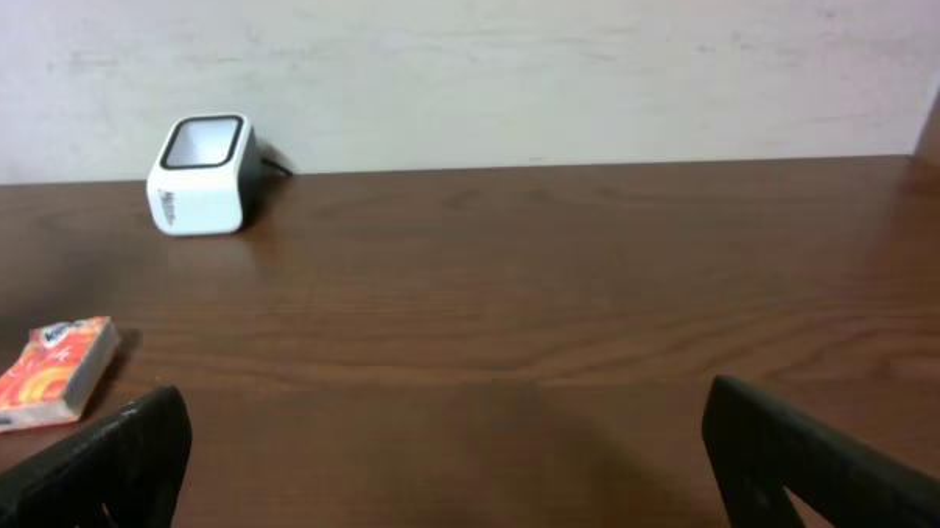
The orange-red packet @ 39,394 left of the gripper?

Yes

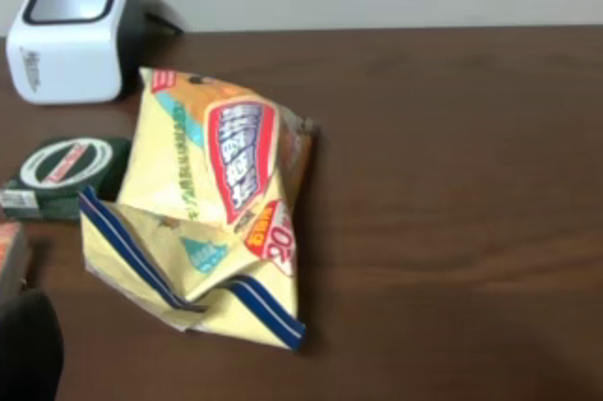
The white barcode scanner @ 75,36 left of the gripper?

Yes

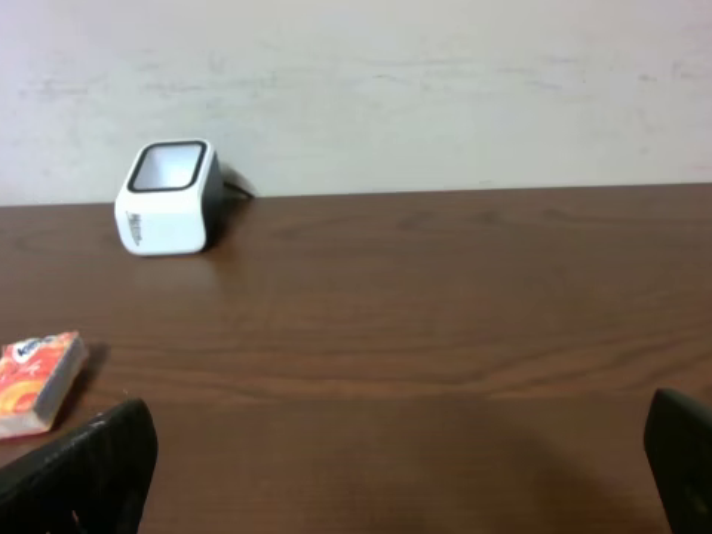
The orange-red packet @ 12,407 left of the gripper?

Yes

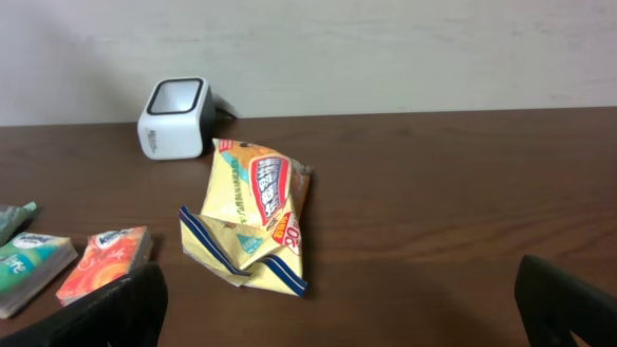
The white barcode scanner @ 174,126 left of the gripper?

Yes

